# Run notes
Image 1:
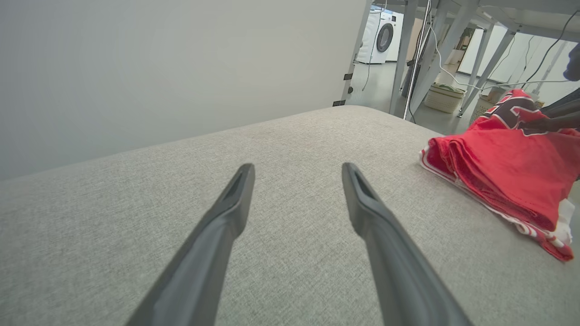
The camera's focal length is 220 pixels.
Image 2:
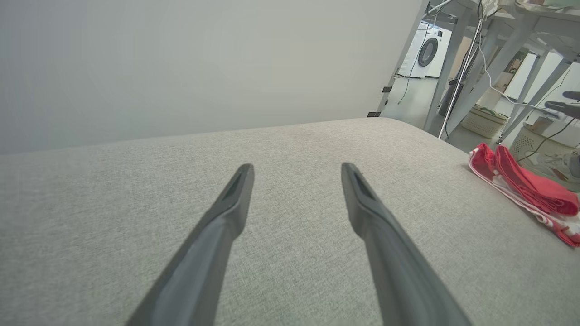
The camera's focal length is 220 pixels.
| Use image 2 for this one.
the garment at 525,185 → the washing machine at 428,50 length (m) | 2.24 |
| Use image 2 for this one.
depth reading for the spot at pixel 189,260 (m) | 0.06 |
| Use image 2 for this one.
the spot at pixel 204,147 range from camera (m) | 0.29 |
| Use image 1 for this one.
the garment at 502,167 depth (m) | 0.27 |
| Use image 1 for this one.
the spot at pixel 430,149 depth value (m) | 0.31 |
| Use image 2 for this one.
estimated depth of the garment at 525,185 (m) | 0.36 |
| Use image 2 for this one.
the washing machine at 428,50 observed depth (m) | 2.09 |
